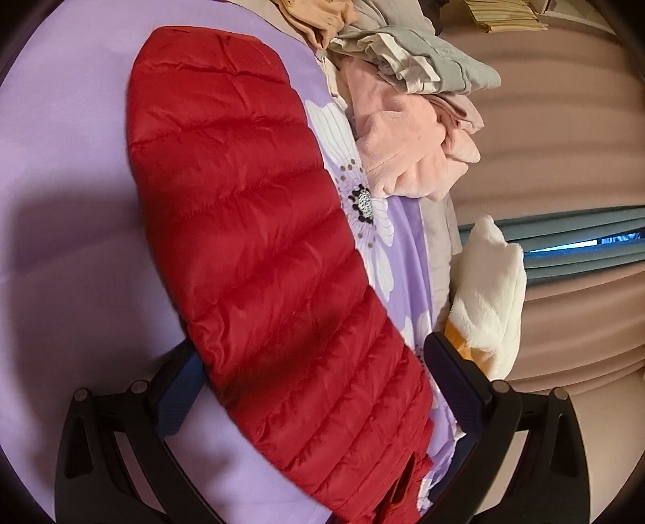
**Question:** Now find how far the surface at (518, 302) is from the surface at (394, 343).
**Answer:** Approximately 38.1 cm

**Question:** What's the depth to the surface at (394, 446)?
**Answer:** Approximately 16.5 cm

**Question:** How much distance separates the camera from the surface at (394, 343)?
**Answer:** Approximately 19.8 cm

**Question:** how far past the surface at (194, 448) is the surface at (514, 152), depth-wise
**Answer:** Approximately 72.1 cm

